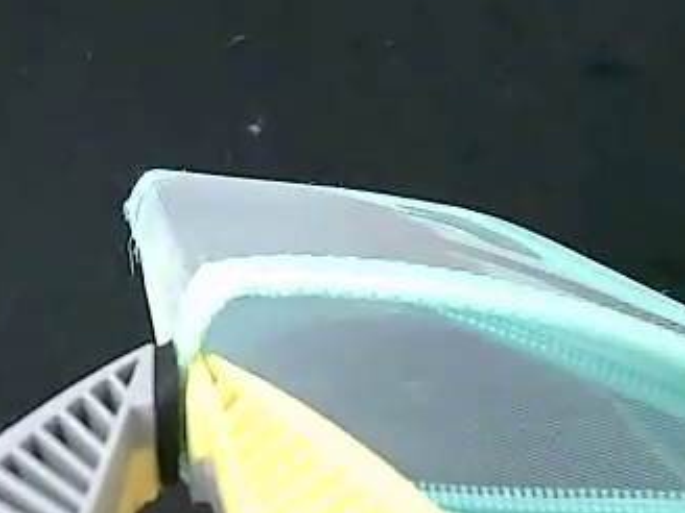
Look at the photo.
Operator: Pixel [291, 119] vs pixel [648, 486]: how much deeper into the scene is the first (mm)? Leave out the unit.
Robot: 163
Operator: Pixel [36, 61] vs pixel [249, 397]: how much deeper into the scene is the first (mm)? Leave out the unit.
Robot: 220
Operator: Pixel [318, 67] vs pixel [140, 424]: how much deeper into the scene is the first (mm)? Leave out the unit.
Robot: 241
